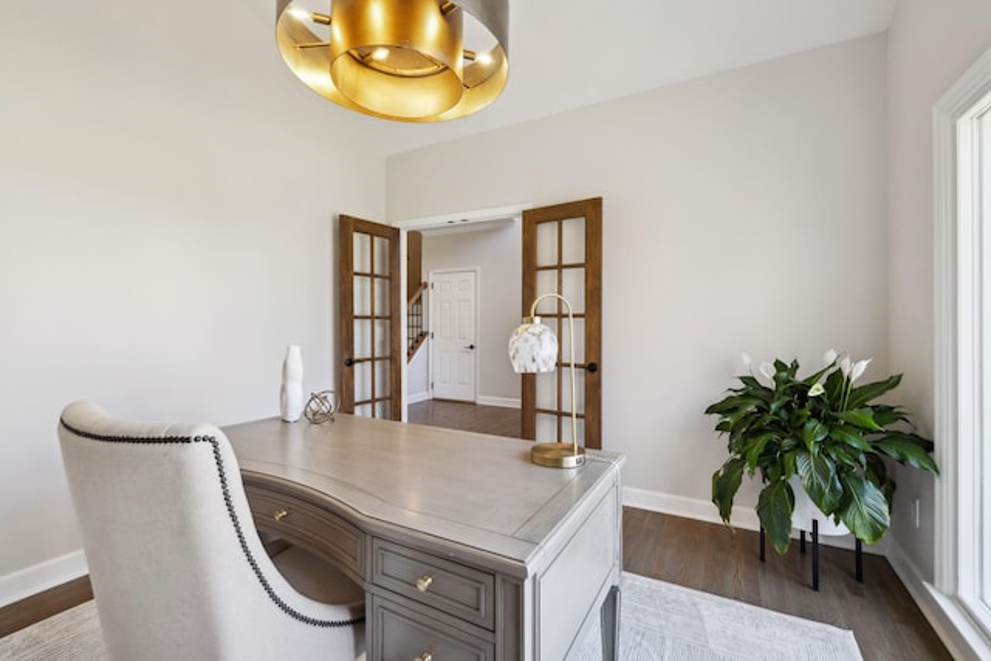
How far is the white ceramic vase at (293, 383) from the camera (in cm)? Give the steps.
Edge pixels: (292, 345), (292, 423)
Physical size: about 34.9 cm
Size in the image = 423 - 345 = 78 px
Focal length: about 440 px
Depth = focal length * physical size / size in the image = 440 * 34.9 / 78 = 196.9 cm
